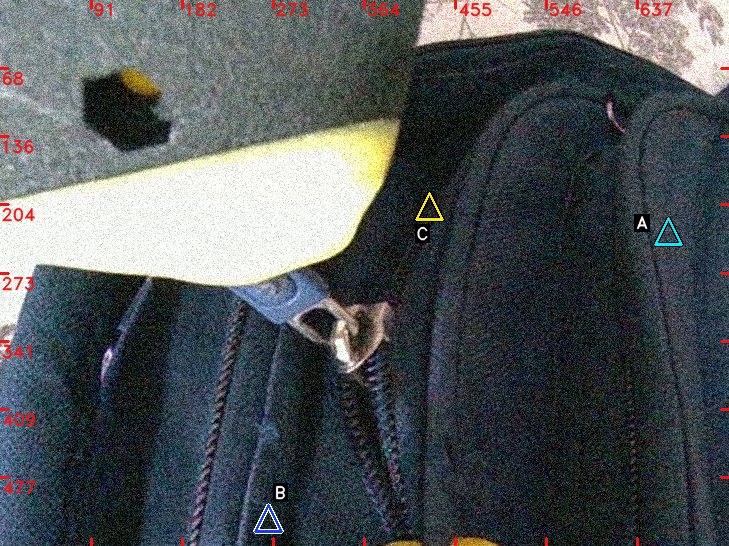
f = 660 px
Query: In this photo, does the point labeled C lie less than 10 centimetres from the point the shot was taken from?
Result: nope
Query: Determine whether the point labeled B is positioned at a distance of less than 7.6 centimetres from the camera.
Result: nope
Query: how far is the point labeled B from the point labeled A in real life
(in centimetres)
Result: 10.2
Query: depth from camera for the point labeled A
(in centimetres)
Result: 14.0
